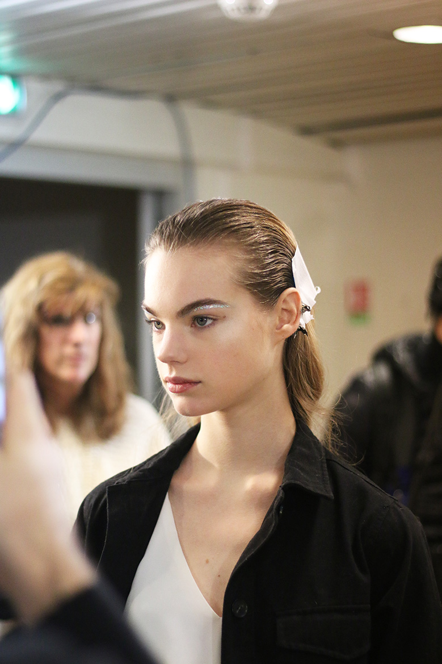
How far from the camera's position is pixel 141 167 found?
310 cm

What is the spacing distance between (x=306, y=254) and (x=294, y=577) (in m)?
2.84

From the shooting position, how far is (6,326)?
2.28 meters

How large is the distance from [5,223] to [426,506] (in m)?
1.79

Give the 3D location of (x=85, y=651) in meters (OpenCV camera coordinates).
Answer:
(-0.09, 0.21, 0.50)

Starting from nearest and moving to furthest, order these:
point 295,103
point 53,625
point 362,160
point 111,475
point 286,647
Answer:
point 53,625 → point 286,647 → point 111,475 → point 295,103 → point 362,160

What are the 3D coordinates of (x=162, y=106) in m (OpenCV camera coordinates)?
(-0.23, -0.88, 2.98)

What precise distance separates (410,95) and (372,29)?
2.23 feet

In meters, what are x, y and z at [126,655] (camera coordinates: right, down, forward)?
(-0.06, 0.22, 0.51)

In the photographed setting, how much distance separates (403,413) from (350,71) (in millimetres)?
1057

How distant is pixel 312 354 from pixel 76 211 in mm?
1942

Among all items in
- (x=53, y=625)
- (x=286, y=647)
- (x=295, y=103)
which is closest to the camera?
(x=53, y=625)

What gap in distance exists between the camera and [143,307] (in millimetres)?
1239

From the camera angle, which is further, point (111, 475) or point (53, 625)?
point (111, 475)

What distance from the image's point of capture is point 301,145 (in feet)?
11.6

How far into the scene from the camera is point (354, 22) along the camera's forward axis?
6.12ft

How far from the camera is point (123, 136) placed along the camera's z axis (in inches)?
115

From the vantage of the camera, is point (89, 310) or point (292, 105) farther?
point (292, 105)

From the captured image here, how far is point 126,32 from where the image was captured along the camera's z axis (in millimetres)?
2086

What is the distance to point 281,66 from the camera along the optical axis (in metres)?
2.37

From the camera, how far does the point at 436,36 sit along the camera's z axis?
5.90 feet

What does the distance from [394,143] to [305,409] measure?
112 inches

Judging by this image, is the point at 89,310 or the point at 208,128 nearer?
the point at 89,310
